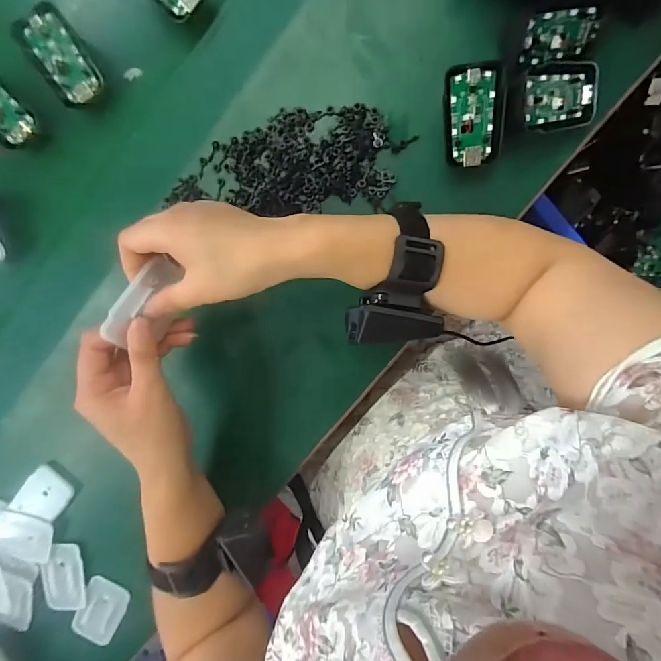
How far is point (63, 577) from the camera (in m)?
0.392
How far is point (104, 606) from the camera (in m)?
0.397
